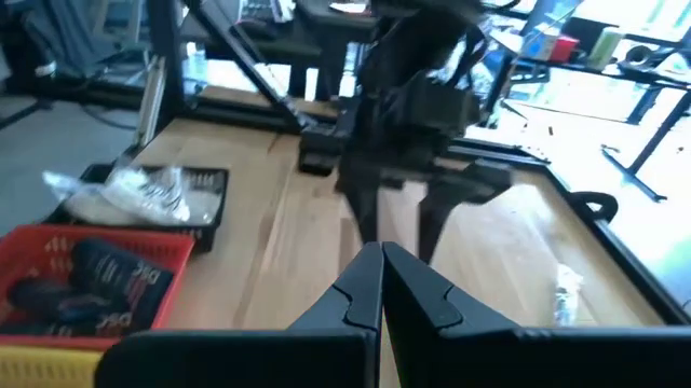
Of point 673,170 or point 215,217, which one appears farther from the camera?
point 673,170

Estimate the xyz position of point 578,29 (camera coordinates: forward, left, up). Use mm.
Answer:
(2121, -1384, 1006)

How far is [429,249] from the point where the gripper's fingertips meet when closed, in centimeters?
18.0

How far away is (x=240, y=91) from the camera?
73.7cm

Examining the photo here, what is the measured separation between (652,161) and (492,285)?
355.1 cm

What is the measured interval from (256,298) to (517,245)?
368 mm

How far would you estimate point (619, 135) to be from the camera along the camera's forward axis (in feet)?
11.288

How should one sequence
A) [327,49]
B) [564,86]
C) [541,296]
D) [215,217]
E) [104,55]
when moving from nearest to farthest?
1. [215,217]
2. [541,296]
3. [327,49]
4. [104,55]
5. [564,86]

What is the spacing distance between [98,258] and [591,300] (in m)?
0.543

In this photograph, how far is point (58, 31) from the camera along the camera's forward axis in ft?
7.273

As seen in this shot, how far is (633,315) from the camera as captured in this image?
0.429 meters

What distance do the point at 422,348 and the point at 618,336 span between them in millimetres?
37

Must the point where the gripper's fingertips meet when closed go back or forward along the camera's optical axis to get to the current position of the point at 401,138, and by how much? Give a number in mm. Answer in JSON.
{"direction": "forward", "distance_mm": 180}

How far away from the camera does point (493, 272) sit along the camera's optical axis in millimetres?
448

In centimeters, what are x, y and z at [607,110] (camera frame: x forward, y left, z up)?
(350.1, -257.9, 83.9)

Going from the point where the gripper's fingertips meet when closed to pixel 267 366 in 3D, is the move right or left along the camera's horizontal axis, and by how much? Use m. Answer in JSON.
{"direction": "left", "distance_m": 0.019}

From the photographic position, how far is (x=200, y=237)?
36.5cm

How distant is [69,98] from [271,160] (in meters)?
0.396

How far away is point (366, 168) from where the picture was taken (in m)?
0.278

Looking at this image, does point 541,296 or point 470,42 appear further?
point 541,296

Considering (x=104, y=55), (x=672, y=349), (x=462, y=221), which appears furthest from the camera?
(x=104, y=55)

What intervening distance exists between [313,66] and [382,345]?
81.0 centimetres

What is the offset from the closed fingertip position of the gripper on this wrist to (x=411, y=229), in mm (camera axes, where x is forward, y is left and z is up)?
(383, -72, -32)

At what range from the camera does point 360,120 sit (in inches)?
26.10

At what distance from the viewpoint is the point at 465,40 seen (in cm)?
27.9

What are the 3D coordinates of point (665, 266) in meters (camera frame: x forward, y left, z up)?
(1.908, -1.729, -0.409)

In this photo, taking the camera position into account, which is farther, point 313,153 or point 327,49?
point 327,49
